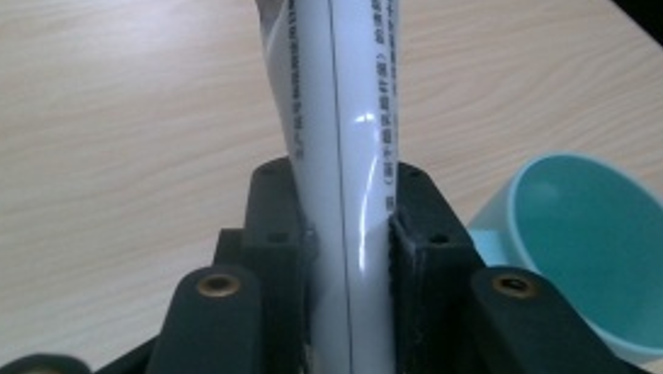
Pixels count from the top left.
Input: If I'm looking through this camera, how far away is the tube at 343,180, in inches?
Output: Approximately 3.3 in
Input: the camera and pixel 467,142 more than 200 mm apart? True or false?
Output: True
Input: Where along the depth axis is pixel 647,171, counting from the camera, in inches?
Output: Approximately 16.7 in
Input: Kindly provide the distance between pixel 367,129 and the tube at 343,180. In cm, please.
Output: Approximately 0.9 cm
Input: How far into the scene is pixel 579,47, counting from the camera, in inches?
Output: Approximately 19.4 in
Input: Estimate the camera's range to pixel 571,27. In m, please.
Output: Approximately 0.508 m
